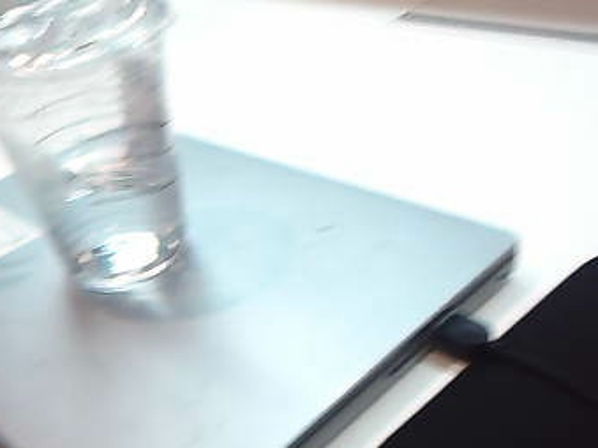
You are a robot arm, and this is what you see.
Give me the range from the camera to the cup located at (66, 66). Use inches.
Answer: 12.9 inches
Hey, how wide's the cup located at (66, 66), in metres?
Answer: 0.075 metres
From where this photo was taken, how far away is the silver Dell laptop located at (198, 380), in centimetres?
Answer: 32.4 centimetres
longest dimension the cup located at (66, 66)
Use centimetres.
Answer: 13.8 centimetres
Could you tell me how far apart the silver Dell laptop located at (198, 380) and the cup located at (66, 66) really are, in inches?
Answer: 5.5 inches
